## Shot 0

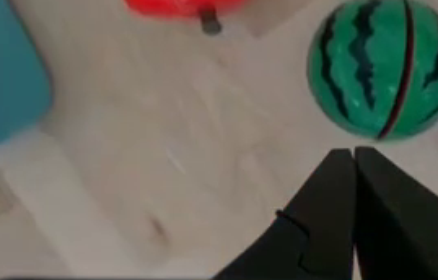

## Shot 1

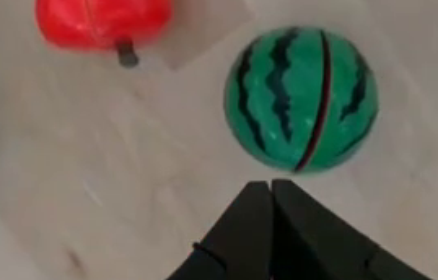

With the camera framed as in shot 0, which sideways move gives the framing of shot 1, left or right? right
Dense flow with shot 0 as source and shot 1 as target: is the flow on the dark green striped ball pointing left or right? left
